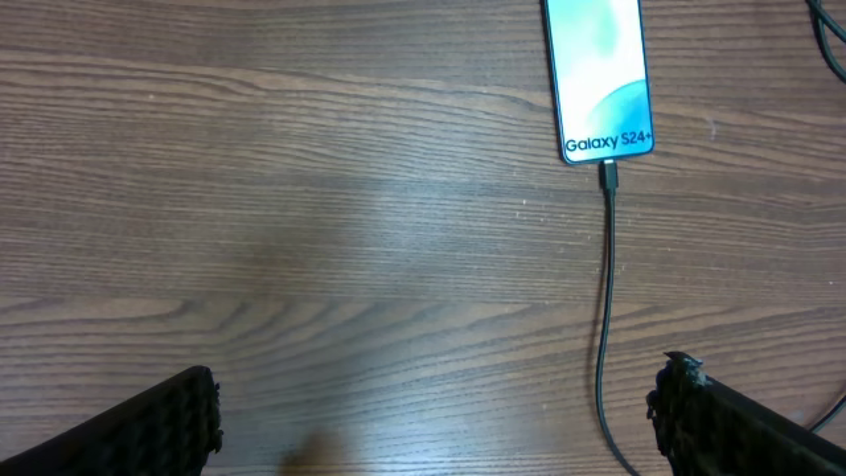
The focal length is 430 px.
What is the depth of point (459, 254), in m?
0.326
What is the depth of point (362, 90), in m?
0.309
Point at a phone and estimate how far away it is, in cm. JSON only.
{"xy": [595, 27], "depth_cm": 32.1}
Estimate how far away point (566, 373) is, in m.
0.342
